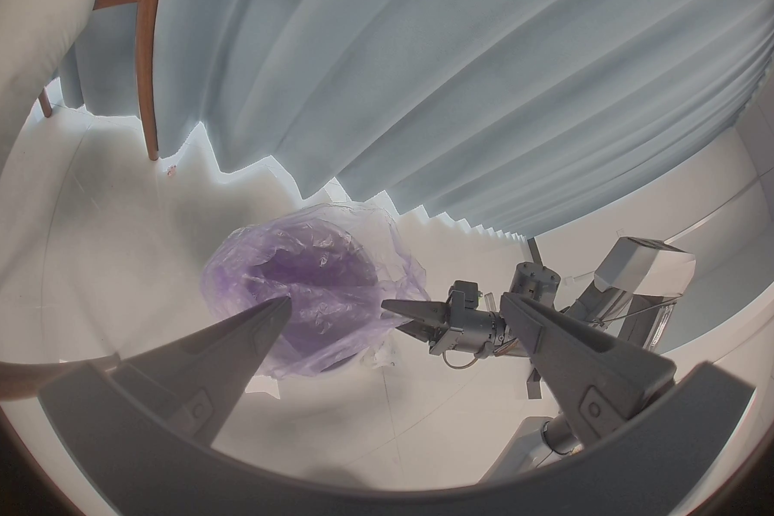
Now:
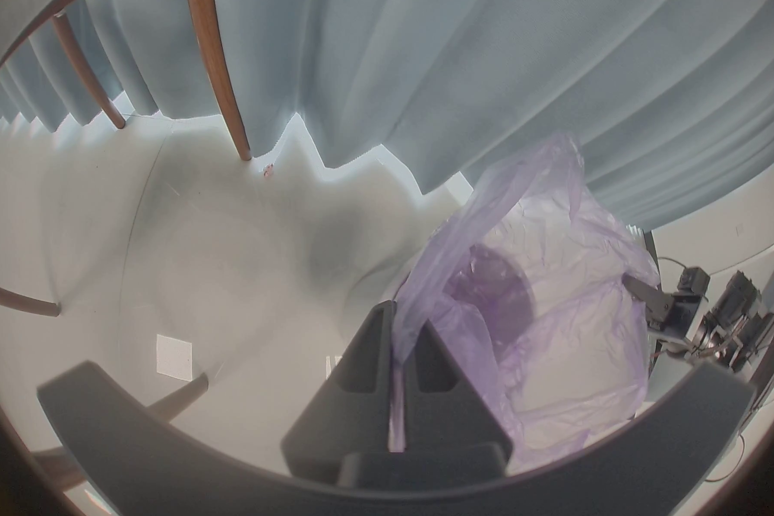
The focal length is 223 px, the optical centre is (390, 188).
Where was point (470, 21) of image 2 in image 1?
[336, 68]
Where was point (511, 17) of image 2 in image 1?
[362, 68]
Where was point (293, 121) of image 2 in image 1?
[197, 129]
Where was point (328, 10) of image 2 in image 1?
[233, 48]
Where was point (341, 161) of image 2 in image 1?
[234, 167]
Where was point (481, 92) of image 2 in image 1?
[340, 120]
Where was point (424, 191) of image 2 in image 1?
[304, 196]
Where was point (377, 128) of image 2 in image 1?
[265, 141]
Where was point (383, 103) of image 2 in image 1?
[269, 122]
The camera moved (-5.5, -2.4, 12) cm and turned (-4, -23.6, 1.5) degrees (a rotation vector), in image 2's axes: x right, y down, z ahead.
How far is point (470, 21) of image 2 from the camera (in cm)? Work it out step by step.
In image 1: (336, 68)
Lens distortion: too large to triangulate
Estimated depth ~ 24.0 cm
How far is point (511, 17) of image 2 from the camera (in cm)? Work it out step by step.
In image 1: (362, 68)
Lens distortion: too large to triangulate
Estimated depth ~ 20.4 cm
